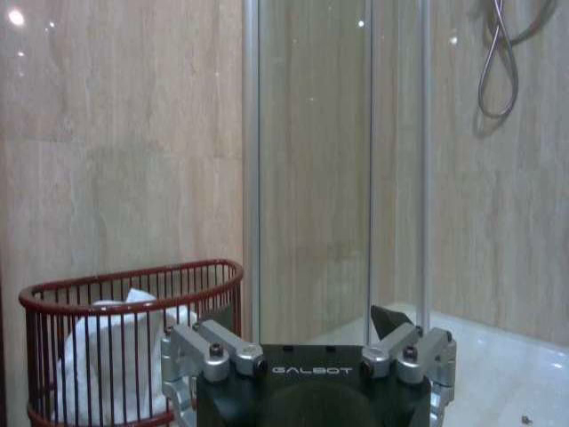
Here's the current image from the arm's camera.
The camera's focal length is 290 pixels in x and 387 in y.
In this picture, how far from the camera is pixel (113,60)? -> 0.618 m
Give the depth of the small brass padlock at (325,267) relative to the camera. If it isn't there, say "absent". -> absent
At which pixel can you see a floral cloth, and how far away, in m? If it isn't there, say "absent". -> absent
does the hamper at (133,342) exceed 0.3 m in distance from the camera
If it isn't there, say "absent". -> yes
